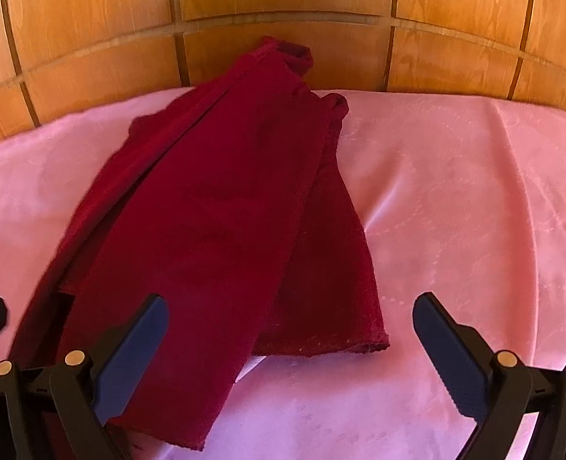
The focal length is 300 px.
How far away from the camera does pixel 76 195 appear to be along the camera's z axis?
1.115ft

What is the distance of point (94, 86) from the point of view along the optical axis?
0.454 metres

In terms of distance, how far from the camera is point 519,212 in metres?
0.280

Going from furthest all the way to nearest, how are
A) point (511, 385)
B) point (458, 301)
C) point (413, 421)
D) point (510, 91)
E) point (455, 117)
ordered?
point (510, 91), point (455, 117), point (458, 301), point (413, 421), point (511, 385)

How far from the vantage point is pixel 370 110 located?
0.428m

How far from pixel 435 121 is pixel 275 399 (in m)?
0.451

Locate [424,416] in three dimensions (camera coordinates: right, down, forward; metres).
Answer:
(0.105, 0.143, 0.172)

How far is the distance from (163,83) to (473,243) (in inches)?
22.24

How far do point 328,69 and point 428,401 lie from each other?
54.1cm

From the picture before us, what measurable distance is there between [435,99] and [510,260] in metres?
0.362

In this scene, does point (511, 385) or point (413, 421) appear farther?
point (413, 421)

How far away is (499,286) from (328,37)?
478mm

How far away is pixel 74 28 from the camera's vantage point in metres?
0.351

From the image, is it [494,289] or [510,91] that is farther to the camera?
[510,91]

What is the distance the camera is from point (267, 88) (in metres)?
0.387

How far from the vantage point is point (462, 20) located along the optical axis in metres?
0.407

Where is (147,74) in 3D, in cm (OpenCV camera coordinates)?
(-26.0, -28.9, 46.3)

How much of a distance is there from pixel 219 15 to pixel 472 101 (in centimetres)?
51.3

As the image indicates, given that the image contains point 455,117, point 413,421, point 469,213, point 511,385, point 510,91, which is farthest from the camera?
point 510,91

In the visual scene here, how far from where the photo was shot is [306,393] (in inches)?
7.40

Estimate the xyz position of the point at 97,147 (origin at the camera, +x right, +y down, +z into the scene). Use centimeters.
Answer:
(-30.8, -13.0, 40.7)

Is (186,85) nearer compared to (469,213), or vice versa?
(469,213)

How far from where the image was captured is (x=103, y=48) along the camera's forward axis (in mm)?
401
